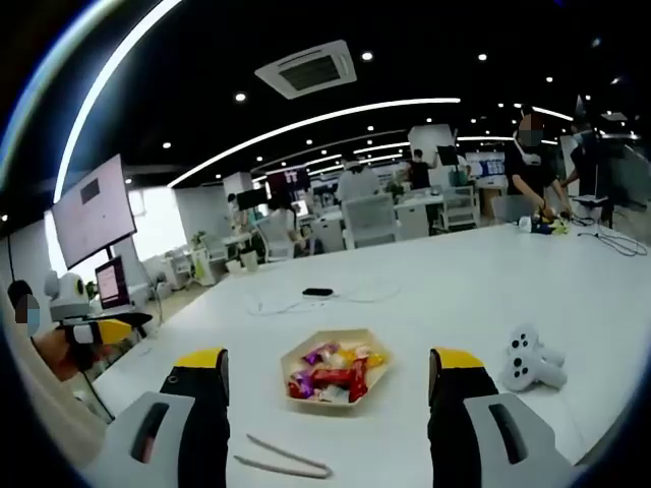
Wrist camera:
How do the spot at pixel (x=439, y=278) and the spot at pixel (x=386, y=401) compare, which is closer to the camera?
the spot at pixel (x=386, y=401)
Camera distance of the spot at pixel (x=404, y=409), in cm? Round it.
approximately 25cm
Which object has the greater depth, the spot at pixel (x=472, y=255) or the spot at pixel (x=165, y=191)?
the spot at pixel (x=165, y=191)
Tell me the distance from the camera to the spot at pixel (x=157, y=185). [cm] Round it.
approximately 394cm
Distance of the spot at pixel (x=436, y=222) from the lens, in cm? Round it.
approximately 296cm
